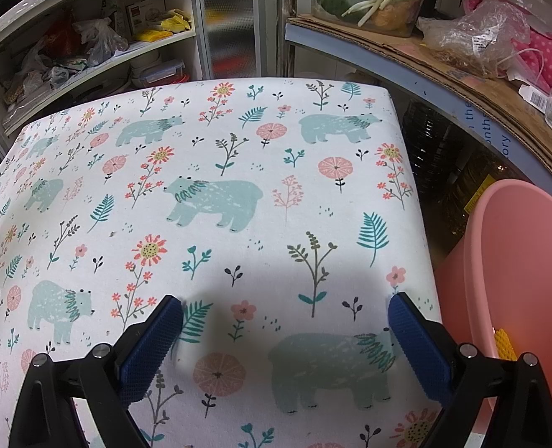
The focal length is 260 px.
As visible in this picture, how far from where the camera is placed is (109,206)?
0.510 ft

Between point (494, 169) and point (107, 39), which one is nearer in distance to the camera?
point (494, 169)

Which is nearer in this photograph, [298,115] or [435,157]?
[298,115]

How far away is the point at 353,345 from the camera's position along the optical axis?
10.5 cm

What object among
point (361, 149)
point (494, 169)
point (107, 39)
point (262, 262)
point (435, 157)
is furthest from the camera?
point (107, 39)

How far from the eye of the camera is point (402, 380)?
0.302 feet

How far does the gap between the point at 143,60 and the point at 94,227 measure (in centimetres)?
112.6

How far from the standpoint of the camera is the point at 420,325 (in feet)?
0.261

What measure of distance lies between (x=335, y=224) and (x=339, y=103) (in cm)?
13.0

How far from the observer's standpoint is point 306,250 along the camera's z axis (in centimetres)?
13.5

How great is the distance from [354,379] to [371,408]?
1.7 cm

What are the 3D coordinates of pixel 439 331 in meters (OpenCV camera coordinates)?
(0.059, 0.039, 0.073)

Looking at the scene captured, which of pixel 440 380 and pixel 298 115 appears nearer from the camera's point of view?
pixel 440 380

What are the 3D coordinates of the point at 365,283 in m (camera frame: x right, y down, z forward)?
(0.045, 0.030, 0.122)

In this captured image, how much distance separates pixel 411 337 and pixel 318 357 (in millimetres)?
42

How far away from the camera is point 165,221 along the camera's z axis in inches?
5.83

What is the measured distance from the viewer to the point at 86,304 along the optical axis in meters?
0.115

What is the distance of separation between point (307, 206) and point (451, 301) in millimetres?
108

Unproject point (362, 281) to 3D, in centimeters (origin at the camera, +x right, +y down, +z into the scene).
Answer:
(4.4, 2.9, 12.3)

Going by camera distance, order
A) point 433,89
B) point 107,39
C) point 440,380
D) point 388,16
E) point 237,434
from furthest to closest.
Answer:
1. point 107,39
2. point 388,16
3. point 433,89
4. point 237,434
5. point 440,380

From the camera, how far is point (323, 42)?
0.338m

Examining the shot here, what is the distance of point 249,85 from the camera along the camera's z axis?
22.7cm

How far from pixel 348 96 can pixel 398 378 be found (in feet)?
0.747
